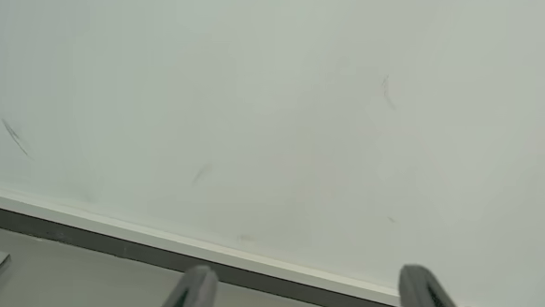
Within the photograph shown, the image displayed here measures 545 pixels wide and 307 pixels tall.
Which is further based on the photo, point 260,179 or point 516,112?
point 260,179

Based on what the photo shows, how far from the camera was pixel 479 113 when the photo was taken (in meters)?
0.571

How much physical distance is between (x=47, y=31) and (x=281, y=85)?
0.294m

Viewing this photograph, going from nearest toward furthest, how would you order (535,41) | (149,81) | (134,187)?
(535,41) → (149,81) → (134,187)

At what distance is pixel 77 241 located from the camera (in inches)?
29.25

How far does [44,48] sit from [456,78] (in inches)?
19.96

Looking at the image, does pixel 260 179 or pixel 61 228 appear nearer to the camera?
pixel 260 179

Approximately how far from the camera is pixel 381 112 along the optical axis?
1.928 feet

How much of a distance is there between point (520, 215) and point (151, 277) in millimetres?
567

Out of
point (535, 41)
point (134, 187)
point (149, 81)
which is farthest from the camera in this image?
point (134, 187)

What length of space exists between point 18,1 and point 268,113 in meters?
0.324

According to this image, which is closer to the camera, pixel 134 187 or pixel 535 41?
pixel 535 41

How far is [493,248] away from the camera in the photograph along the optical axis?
2.141 ft

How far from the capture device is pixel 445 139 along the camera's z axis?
0.591 m

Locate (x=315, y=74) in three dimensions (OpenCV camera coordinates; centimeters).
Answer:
(5.4, -9.3, 58.1)

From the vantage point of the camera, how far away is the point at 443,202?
63.2 centimetres

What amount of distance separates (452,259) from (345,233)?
17.3 cm

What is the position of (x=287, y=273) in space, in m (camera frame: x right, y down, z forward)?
(0.025, 0.191, 0.713)

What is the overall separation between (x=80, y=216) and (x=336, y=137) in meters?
0.413

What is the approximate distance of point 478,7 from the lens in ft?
1.710

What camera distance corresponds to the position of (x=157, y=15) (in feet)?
1.894

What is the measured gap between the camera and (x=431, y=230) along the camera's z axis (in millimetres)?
654

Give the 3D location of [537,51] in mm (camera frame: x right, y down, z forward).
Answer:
(303, -115, 530)
